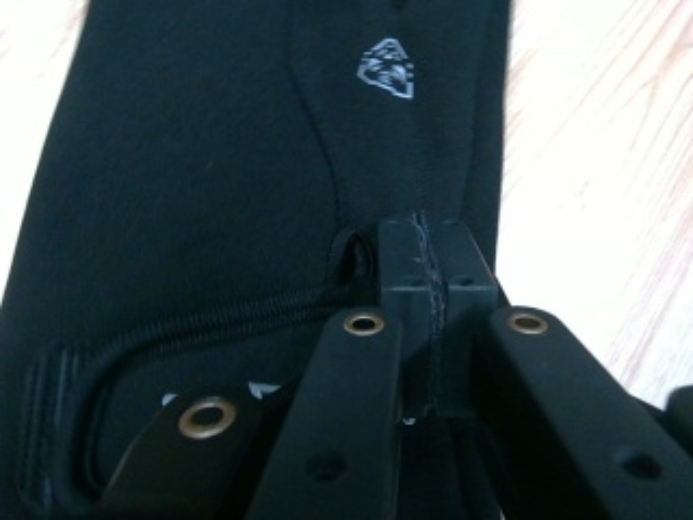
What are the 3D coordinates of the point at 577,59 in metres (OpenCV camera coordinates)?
(0.075, -0.065, 0.147)

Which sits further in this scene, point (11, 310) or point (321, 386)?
point (11, 310)

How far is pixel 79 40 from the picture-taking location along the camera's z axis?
115 millimetres

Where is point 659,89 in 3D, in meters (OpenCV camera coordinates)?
(0.105, -0.057, 0.148)

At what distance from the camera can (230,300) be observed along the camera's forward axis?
102mm

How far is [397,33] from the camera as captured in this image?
5.10 inches

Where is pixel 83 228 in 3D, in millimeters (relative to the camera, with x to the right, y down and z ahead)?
(-54, -6, 101)

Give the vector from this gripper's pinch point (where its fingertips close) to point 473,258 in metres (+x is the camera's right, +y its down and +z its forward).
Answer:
(0.005, -0.002, -0.021)

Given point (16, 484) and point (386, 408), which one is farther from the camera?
point (16, 484)

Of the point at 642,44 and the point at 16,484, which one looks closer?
the point at 16,484

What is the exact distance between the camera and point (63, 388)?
0.308 feet

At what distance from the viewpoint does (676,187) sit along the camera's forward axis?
0.454 ft

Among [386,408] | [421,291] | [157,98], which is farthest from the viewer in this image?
[157,98]

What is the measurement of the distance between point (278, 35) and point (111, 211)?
61 millimetres

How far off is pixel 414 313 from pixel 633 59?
0.133m

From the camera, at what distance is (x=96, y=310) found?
98 millimetres

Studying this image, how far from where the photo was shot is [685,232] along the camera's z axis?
134 mm

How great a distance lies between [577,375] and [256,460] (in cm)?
4.3

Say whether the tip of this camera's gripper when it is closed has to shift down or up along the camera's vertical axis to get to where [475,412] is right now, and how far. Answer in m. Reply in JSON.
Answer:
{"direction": "down", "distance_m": 0.026}

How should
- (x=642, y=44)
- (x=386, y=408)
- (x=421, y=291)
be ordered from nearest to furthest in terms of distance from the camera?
(x=386, y=408)
(x=421, y=291)
(x=642, y=44)

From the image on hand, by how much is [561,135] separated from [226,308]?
109 mm

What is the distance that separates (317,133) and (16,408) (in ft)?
0.274

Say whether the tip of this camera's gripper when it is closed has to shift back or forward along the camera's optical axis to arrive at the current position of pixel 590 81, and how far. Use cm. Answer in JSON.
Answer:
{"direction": "forward", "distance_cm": 3.5}

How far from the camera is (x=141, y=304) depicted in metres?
0.100

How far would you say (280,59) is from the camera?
0.399 feet

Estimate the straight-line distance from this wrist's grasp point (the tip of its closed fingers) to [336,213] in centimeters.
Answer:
2.5

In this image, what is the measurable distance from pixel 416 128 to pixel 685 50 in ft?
0.378
